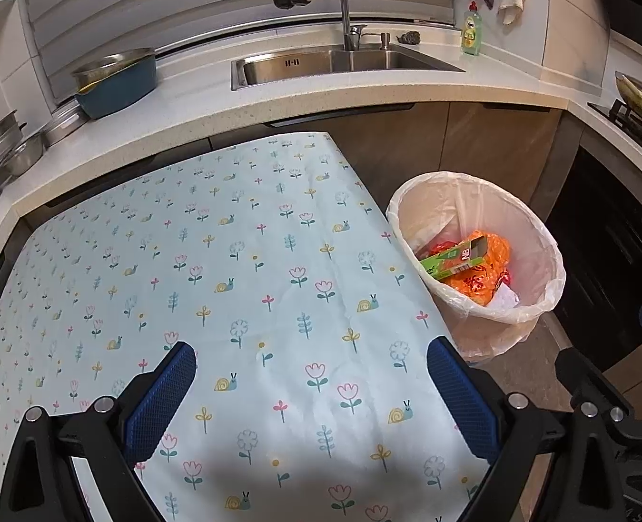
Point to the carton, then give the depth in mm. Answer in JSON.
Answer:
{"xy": [451, 259], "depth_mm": 397}

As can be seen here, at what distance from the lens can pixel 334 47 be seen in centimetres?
80.6

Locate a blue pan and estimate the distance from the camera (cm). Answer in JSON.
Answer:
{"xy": [118, 85], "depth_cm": 53.6}

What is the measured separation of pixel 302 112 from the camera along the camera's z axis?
471mm

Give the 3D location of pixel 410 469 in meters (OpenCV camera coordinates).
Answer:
(0.065, 0.147, 0.161)

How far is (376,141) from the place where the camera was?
0.573 meters

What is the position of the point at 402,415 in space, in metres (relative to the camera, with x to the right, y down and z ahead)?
(0.061, 0.113, 0.189)

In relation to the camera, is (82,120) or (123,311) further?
(82,120)

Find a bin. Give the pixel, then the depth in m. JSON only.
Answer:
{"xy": [541, 252], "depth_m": 0.331}

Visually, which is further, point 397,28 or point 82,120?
point 397,28

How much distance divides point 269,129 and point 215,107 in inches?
4.30

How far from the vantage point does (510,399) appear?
0.220 feet

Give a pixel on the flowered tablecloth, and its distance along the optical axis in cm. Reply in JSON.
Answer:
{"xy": [237, 281], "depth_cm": 28.0}

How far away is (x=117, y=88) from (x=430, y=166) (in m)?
0.853

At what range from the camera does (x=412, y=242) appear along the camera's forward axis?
47.4 cm

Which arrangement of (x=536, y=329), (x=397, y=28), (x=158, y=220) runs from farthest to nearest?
(x=536, y=329)
(x=397, y=28)
(x=158, y=220)

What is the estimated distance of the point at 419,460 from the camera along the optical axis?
0.165 metres

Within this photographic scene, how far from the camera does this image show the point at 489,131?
2.018 feet

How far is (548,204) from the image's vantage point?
81.8 centimetres

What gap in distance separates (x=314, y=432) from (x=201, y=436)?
8.9 cm

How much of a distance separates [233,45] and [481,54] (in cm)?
93.4
